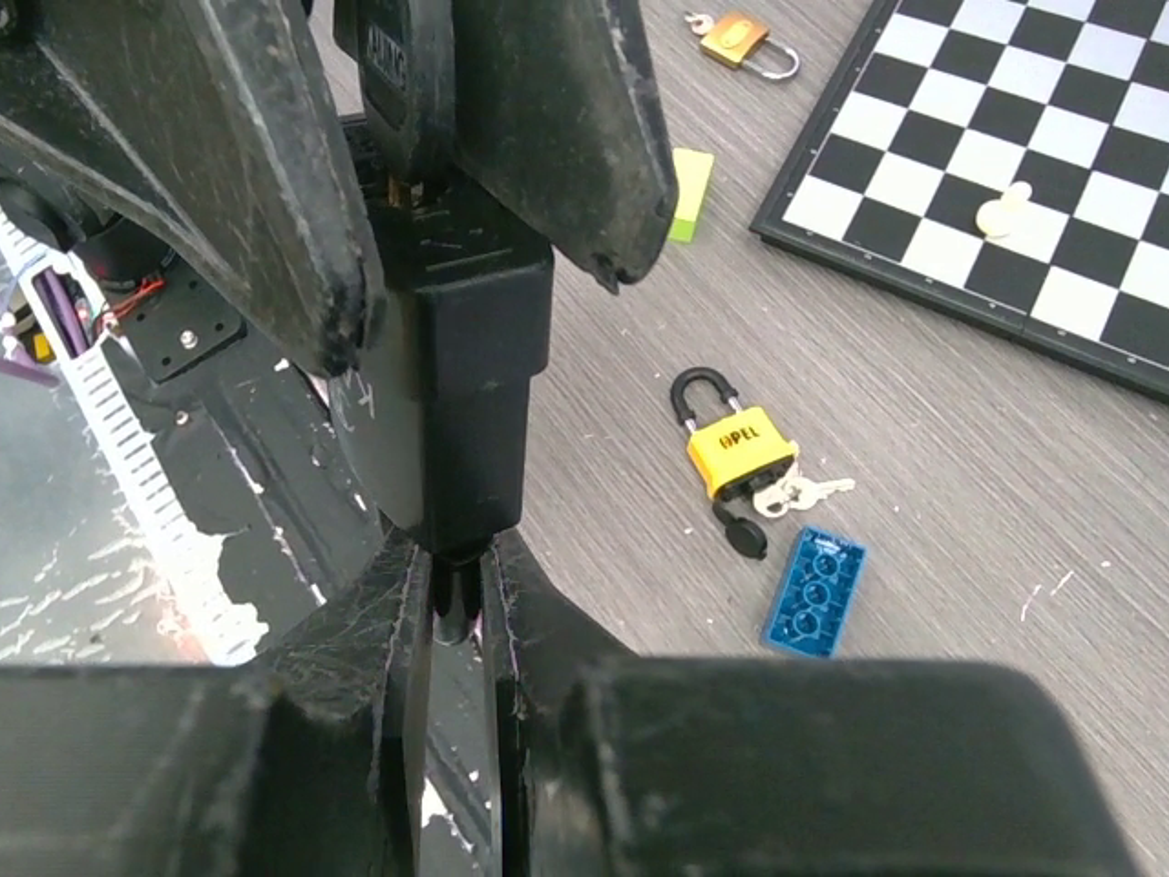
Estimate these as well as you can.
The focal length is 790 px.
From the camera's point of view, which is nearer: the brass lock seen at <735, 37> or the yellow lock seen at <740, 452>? the yellow lock
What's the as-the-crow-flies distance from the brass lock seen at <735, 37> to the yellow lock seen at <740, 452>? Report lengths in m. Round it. 0.30 m
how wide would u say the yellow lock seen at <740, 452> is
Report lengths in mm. 45 mm
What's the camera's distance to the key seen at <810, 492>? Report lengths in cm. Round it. 43 cm
